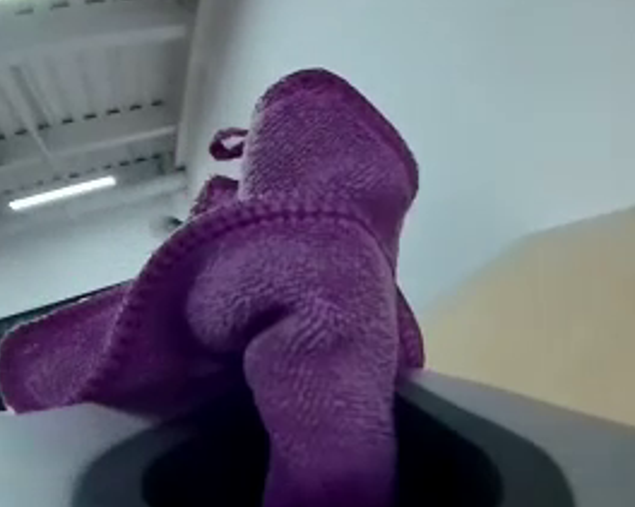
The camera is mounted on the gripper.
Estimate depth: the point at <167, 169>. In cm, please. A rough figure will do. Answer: 396 centimeters
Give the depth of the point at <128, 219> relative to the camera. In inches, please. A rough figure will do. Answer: 150 inches
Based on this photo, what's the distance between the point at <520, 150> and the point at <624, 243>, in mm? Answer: 366 millimeters
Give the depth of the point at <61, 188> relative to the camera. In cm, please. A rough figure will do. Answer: 345 centimeters
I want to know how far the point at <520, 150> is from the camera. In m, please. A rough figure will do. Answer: 0.70 meters
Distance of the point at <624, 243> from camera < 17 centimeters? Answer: nope
